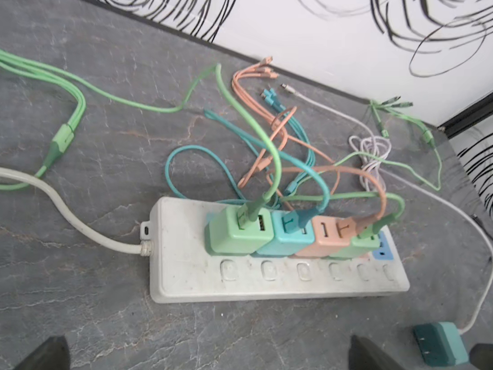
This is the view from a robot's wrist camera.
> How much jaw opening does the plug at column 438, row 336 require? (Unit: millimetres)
51 millimetres.
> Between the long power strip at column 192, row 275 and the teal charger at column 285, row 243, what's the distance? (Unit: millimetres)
78 millimetres.
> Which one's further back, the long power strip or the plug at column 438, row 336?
The plug.
